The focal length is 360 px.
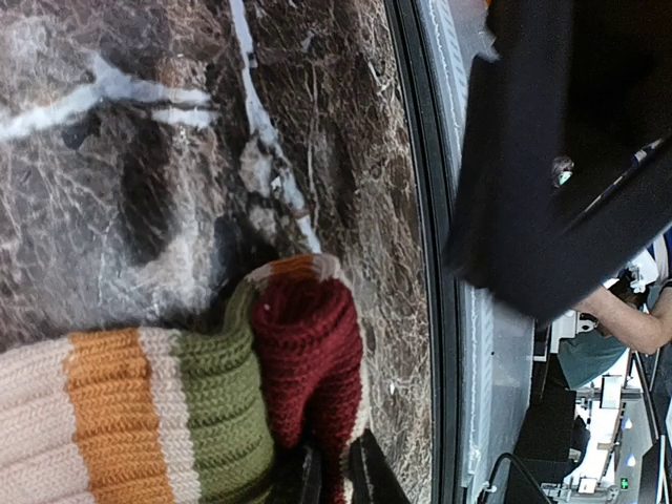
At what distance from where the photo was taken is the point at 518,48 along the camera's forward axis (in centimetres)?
4.9

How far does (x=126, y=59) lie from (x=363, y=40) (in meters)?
0.11

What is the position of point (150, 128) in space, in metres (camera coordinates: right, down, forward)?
(-0.036, -0.026, 0.065)

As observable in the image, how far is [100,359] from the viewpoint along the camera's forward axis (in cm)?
5.0

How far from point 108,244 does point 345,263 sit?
0.248 ft

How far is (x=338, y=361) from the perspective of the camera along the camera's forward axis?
0.08m

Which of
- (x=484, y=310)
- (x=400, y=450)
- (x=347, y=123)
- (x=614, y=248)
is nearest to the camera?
(x=614, y=248)

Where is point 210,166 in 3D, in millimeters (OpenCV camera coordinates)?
(-26, -20, 77)

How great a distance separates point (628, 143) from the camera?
80 mm

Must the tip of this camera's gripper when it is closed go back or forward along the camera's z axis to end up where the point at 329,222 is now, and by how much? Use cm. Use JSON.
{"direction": "forward", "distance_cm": 1.9}

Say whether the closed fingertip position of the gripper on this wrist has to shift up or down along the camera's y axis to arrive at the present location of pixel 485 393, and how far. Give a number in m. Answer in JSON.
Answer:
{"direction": "down", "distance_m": 0.060}

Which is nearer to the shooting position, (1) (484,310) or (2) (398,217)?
(2) (398,217)

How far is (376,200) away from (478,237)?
0.255 feet

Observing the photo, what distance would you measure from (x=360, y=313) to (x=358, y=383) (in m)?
0.04

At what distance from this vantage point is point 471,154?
3.58 inches

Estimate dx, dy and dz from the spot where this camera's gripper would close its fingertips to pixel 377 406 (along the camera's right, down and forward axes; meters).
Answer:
(0.017, 0.006, 0.040)

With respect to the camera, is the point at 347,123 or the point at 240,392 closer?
the point at 240,392

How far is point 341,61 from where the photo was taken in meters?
0.12

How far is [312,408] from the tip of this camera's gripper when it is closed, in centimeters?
2.3

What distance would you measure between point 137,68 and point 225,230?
0.04 meters

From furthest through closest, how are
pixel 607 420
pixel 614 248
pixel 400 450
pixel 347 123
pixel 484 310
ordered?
pixel 607 420 > pixel 484 310 > pixel 400 450 > pixel 347 123 > pixel 614 248

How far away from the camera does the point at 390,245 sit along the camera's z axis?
14.2cm

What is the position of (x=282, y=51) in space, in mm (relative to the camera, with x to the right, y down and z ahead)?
(-13, -60, 96)

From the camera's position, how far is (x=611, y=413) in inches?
94.55

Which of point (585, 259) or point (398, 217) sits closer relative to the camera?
point (585, 259)

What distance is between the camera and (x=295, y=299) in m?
0.07
